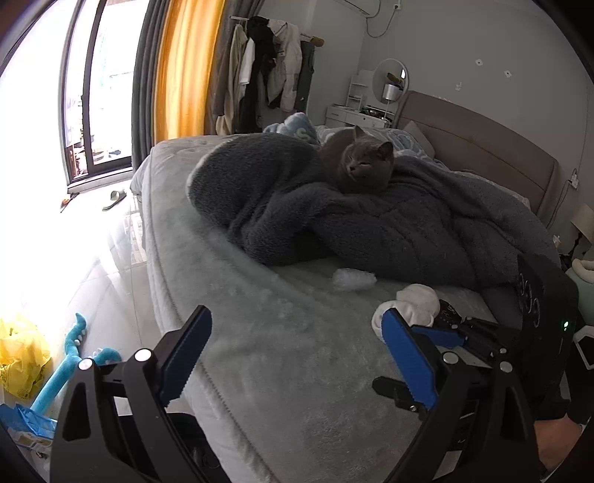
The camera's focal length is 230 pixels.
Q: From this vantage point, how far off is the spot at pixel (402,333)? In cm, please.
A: Its depth is about 9 cm.
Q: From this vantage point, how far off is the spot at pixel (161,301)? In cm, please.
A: Its depth is about 27 cm.
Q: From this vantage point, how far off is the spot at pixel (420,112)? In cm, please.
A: Its depth is about 152 cm.
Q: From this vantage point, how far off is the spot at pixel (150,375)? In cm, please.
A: Its depth is about 6 cm.
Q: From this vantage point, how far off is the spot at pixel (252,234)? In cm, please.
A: Its depth is about 31 cm.
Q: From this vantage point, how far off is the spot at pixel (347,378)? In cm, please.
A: Its depth is about 20 cm.
